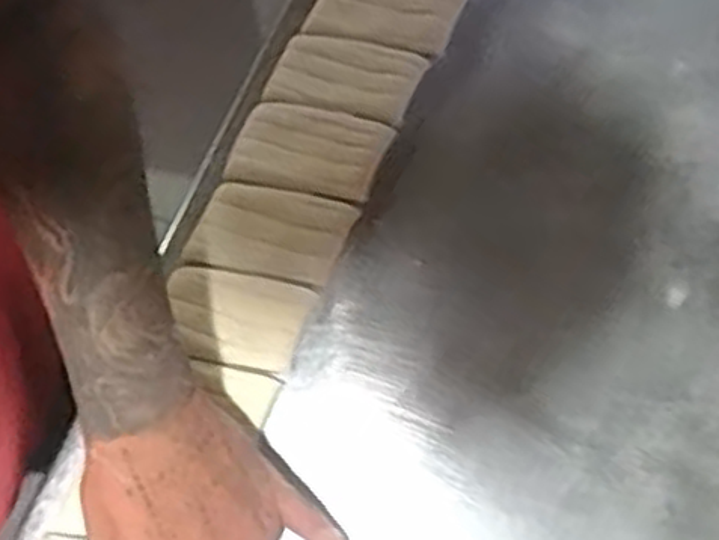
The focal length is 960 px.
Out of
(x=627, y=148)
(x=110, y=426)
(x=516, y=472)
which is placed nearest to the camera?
(x=110, y=426)

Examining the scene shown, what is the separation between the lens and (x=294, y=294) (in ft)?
1.851

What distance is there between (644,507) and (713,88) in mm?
276

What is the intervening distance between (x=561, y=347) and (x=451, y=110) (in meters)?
0.164

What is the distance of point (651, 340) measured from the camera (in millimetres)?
571

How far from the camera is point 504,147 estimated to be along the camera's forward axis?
60.3 centimetres

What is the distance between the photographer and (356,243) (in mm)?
576

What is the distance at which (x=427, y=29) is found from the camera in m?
0.624

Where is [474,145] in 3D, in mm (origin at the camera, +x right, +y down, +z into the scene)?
(72, -78, 602)

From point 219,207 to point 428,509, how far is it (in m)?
0.215

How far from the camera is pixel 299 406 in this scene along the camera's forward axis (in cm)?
55.1

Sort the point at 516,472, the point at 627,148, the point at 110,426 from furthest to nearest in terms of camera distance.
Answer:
the point at 627,148 → the point at 516,472 → the point at 110,426

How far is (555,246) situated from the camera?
585 millimetres

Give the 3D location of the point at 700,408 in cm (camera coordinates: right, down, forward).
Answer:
(19.7, 8.0, 55.9)

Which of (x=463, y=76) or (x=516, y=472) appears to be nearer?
(x=516, y=472)

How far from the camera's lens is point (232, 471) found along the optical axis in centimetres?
48.0

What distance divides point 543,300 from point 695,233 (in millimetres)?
107

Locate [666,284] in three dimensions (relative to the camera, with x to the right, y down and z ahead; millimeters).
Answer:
(186, 9, 584)

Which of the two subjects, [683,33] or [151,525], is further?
[683,33]

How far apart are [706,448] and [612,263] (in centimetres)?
11.9

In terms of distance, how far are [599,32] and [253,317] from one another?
0.977ft

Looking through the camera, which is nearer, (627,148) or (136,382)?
(136,382)

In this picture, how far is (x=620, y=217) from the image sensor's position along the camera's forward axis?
1.942 ft
